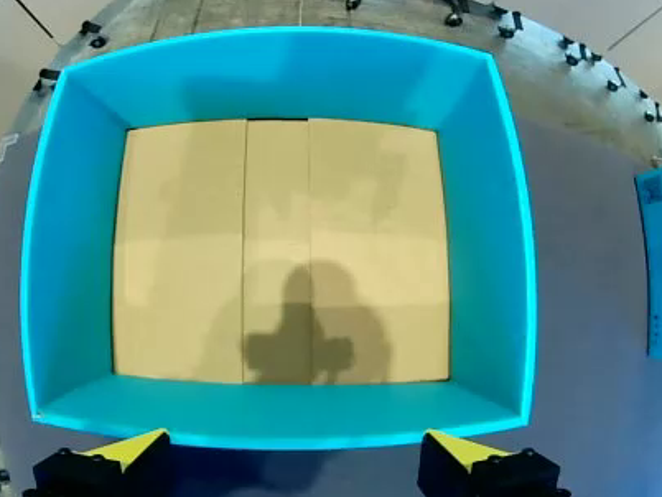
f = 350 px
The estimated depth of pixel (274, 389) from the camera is 30 centimeters.
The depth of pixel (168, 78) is 27 centimeters.
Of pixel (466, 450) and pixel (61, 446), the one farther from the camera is pixel (61, 446).
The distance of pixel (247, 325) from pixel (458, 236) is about 23 centimeters.
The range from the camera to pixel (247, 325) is 33 centimeters.
